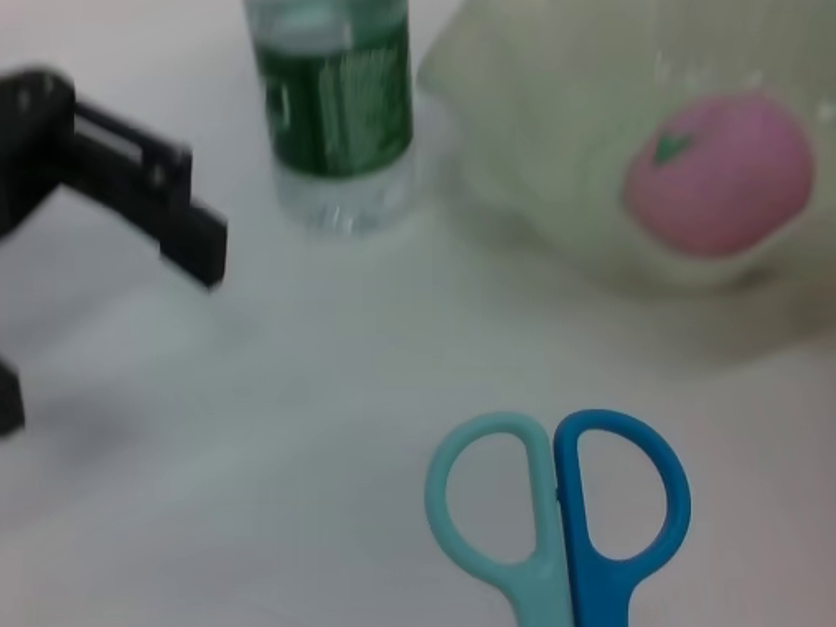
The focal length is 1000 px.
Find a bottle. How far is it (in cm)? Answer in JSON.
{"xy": [327, 5], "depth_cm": 34.2}
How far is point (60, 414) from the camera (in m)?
0.36
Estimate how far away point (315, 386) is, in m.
0.36
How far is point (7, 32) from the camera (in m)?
0.57
